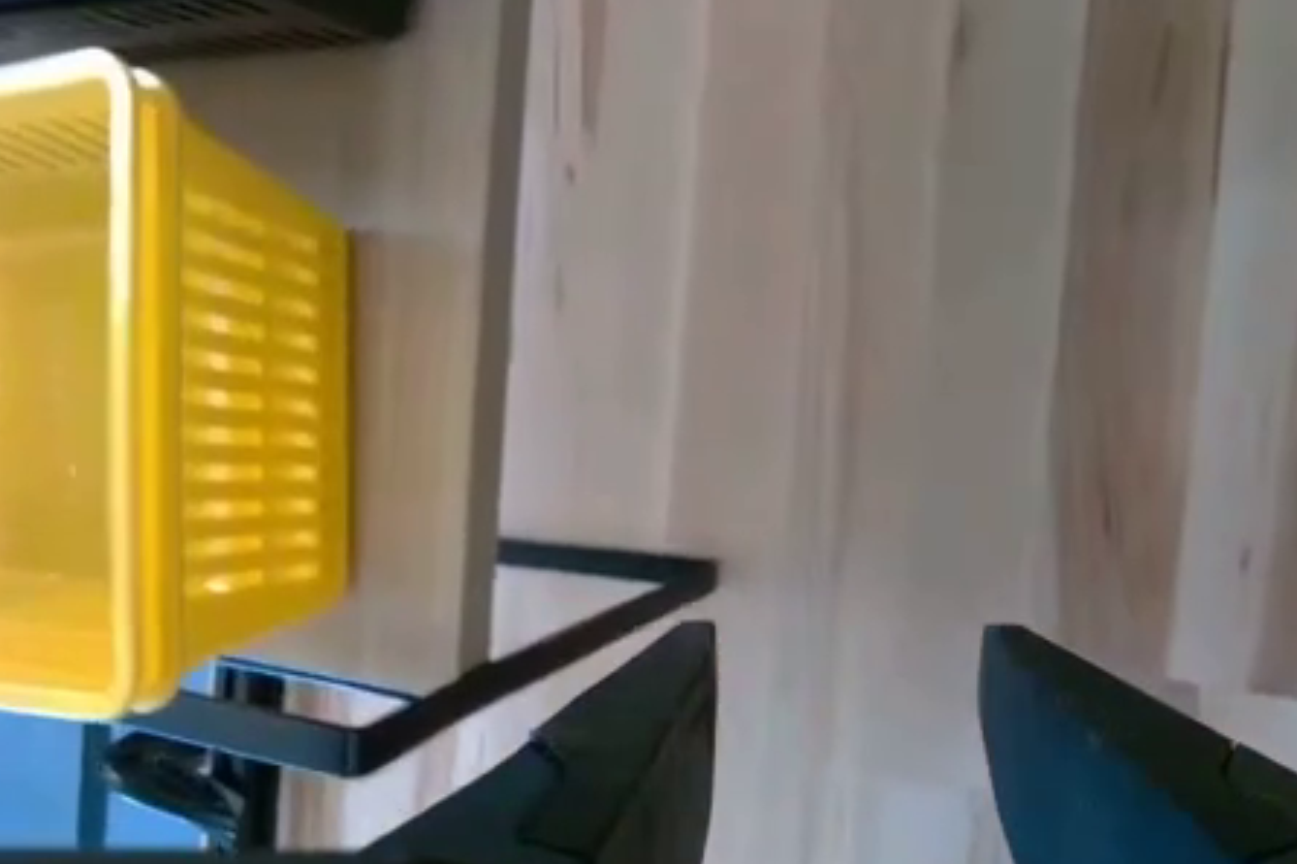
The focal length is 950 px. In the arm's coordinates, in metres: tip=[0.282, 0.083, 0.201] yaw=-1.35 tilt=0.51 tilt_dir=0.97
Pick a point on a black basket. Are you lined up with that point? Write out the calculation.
Black basket: pixel (213, 21)
Spot straight below the gripper: (1045, 571)
Gap right in the image ≈ -0.160 m
Gap up in the image ≈ 0.127 m
Image right, in the arm's axes = (cos(yaw), sin(yaw)) = (cos(-1.35), sin(-1.35)) = (0.219, -0.976)
Image up, in the arm's axes = (-sin(yaw), cos(yaw)) = (0.976, 0.219)
Move = gap right · image right + gap up · image up = -0.160 · (0.219, -0.976) + 0.127 · (0.976, 0.219) = (0.089, 0.184) m
Target = tip + move = (0.282, 0.083) + (0.089, 0.184) = (0.371, 0.267) m
Length of the move = √(0.089² + 0.184²) = 0.204 m
Lined up (within 0.02 m)? 0.204 ≥ 0.02, so no
